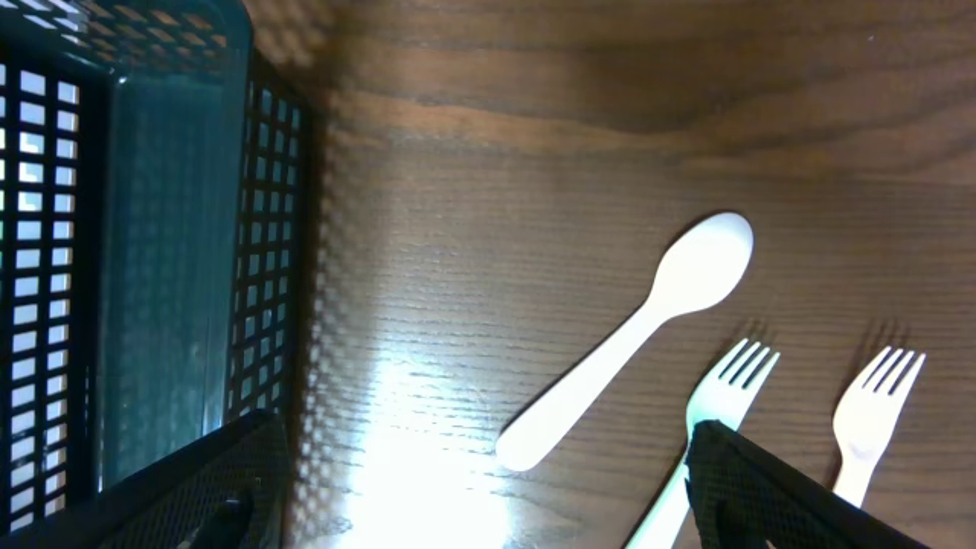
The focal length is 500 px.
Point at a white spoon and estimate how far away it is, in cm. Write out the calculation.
Pixel: (703, 266)
Edge pixels: (504, 465), (746, 223)
Apparent size = √((746 - 504)² + (465 - 223)²) = 342 px
Real size ≈ 16.3 cm
Distance = focal length × real size / apparent size = 500 × 16.3 / 342 = 23.8 cm
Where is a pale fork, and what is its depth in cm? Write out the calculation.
Pixel: (873, 401)
Edge pixels: (838, 408), (892, 431)
Apparent size = √((892 - 838)² + (431 - 408)²) = 59 px
Real size ≈ 2.6 cm
Distance = focal length × real size / apparent size = 500 × 2.6 / 59 = 22.0 cm
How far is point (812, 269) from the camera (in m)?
0.23
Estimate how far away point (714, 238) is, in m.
0.23
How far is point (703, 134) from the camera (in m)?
0.22
